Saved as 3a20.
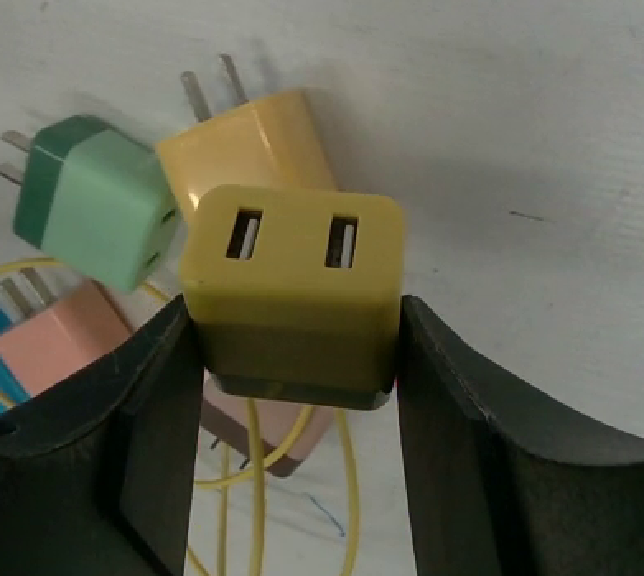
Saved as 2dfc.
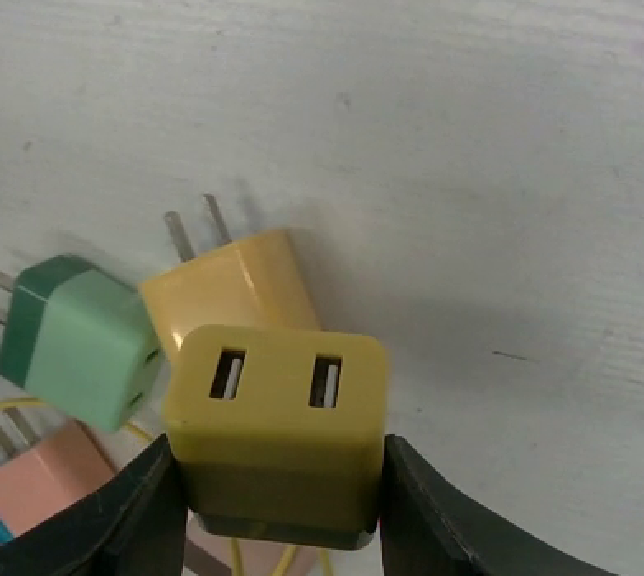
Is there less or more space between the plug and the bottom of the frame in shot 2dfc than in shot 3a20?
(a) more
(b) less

b

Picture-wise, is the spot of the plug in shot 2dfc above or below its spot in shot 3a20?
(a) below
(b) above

a

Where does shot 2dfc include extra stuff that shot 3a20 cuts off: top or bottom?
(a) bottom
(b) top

b

